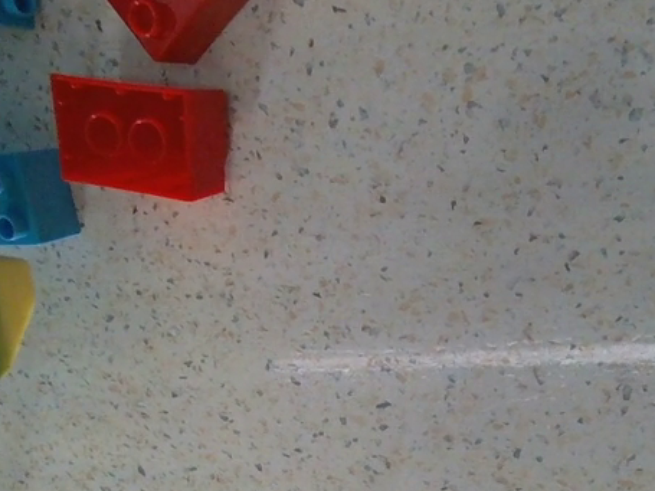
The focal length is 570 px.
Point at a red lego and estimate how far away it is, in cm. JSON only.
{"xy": [143, 138], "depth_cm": 16.6}
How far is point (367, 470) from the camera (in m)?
0.212
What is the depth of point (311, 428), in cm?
21.3
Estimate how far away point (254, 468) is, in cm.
22.8
